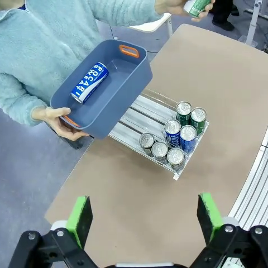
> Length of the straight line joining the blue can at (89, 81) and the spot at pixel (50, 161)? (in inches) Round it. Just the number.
59
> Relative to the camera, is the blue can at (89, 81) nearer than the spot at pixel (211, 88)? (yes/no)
yes
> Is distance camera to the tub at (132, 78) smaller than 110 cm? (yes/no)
yes
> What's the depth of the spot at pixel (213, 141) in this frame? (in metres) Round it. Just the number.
0.71
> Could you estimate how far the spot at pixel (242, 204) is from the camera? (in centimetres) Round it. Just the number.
71
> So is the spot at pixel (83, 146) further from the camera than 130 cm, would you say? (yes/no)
yes
